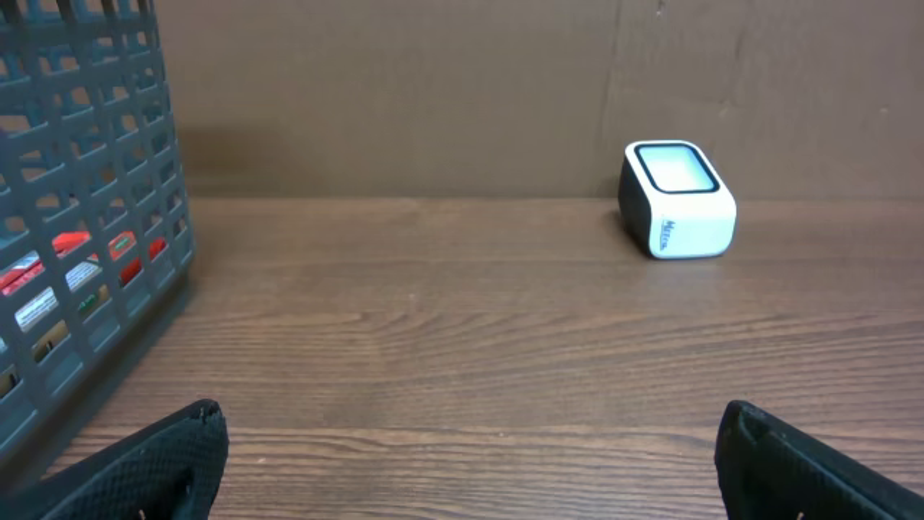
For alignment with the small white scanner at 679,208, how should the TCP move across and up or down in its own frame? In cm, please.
Shift 21.1 cm to the right and 8.2 cm down.
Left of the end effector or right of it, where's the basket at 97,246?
That's left.
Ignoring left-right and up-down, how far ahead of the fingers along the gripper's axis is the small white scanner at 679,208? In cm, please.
36.4 cm in the pointing direction.
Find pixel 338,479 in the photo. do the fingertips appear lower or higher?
In the photo, the fingertips appear higher than pixel 338,479.
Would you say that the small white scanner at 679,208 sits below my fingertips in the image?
No.
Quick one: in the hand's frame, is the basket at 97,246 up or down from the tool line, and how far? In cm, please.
The TCP, moving up or down in gripper coordinates to center on the basket at 97,246, needs to go 5.0 cm down.
